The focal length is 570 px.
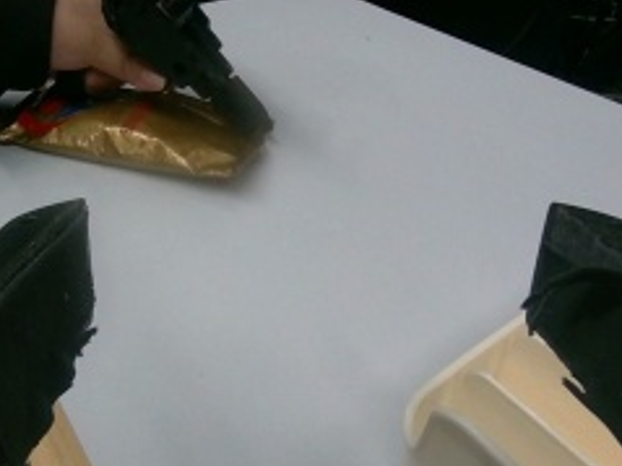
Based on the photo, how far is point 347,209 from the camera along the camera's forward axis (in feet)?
1.194

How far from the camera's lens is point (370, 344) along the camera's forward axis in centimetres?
28.3

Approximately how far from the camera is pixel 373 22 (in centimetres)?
62.5

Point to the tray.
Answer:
(469, 415)

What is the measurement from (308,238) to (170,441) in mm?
146

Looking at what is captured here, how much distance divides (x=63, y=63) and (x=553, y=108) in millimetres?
396

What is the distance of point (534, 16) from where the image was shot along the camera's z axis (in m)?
1.548

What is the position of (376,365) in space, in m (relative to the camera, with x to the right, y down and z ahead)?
(0.030, 0.062, 0.273)

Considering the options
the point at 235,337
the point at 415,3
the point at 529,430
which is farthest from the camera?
the point at 415,3

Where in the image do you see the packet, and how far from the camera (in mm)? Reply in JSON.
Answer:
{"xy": [134, 136], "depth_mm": 366}

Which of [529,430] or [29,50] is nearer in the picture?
[529,430]

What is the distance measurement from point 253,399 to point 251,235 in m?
0.111

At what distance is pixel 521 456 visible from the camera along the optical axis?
195 millimetres

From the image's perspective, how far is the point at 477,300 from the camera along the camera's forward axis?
1.026 ft

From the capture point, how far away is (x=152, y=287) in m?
0.298

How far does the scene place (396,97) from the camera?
490mm

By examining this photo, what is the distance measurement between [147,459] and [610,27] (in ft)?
6.608

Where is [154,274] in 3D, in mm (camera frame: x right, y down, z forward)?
(-86, 23, 306)

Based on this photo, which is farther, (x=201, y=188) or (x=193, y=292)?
(x=201, y=188)
